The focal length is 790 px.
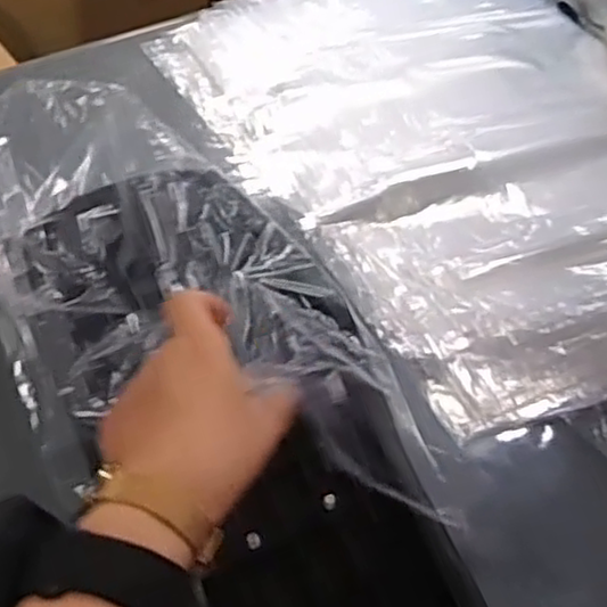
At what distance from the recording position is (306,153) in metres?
0.841

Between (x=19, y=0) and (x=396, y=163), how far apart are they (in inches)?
51.62

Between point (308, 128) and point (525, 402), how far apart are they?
387 millimetres

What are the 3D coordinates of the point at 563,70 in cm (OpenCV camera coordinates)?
(33.7, -30.7, 102.3)

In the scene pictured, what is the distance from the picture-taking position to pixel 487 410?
0.661 meters

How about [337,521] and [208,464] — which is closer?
[208,464]

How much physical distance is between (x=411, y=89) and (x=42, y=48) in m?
1.146

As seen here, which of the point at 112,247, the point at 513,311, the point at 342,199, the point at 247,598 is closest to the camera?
the point at 247,598

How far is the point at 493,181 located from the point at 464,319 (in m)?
0.206

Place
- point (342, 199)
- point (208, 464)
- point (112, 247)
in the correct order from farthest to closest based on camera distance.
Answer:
point (342, 199) > point (112, 247) > point (208, 464)

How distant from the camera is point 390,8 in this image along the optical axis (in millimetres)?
1092

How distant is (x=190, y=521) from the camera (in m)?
0.342

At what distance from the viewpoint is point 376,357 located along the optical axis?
1.708 feet

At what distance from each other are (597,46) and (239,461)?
0.910 metres

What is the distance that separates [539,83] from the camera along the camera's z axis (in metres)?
1.005

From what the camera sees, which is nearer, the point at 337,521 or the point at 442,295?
the point at 337,521

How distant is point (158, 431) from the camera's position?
0.362m

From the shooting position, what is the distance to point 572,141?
90.4cm

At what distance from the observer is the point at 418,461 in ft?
1.688

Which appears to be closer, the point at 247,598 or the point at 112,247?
the point at 247,598

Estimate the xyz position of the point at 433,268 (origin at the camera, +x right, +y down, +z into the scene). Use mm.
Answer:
(120, -36, 746)

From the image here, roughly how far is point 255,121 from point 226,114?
0.113 ft

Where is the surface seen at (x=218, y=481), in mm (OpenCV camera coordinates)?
(-39, 77, 359)
